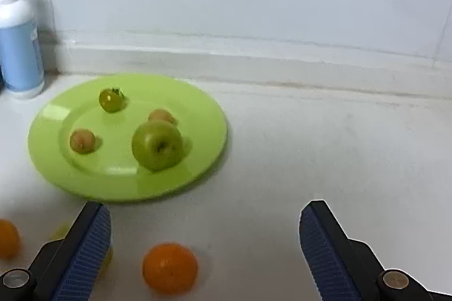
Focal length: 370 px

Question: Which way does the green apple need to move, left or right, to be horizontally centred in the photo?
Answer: right

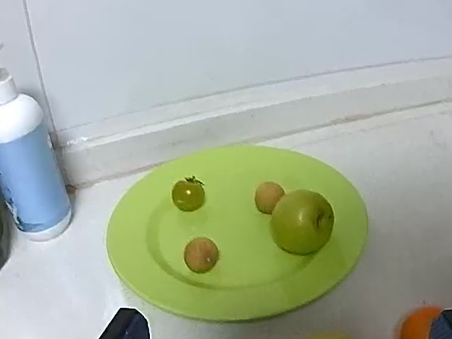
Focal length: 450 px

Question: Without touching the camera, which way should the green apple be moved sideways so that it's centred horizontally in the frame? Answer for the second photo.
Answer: left

